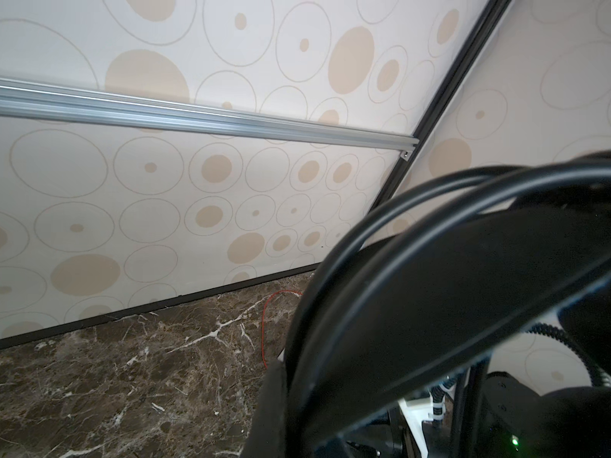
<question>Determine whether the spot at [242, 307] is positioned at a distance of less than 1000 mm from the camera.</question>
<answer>yes</answer>
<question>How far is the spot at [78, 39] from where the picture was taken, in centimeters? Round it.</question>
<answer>around 28 cm</answer>
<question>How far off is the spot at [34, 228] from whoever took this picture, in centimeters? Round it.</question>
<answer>around 38 cm</answer>
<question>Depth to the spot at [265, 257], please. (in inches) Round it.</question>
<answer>around 29 in</answer>
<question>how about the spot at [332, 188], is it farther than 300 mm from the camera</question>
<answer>yes</answer>
